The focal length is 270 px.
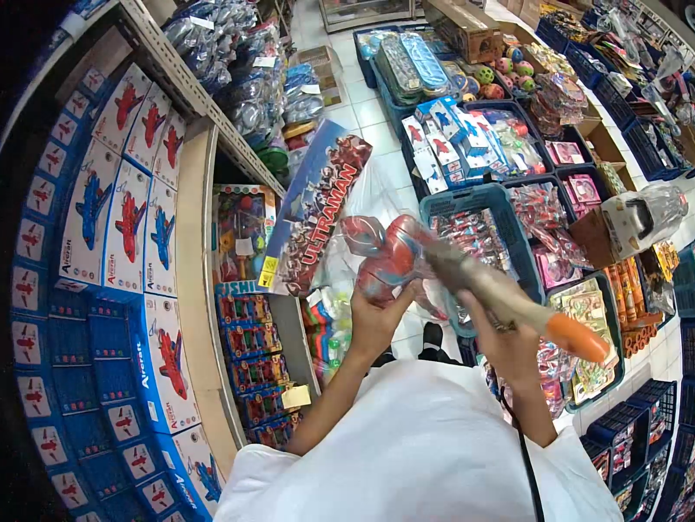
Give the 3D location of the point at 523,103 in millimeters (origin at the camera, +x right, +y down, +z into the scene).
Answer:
(1223, -1189, 1377)

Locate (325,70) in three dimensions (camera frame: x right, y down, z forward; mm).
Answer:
(-235, -1483, 1707)

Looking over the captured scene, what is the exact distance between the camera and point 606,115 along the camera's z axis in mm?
1493

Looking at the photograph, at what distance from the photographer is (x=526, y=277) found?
45.18 inches

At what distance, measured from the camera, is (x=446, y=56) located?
169.3 cm

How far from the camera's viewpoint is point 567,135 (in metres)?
2.24

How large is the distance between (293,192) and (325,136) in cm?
5.4

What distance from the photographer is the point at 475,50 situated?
1.40 m

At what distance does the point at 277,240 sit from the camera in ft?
0.71

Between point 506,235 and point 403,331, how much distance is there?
807 mm

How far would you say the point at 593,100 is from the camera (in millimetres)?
1528

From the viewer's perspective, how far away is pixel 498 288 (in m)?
0.19

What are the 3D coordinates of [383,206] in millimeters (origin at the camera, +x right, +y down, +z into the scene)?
(229, -359, 1712)

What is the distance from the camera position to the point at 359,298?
33.2 cm
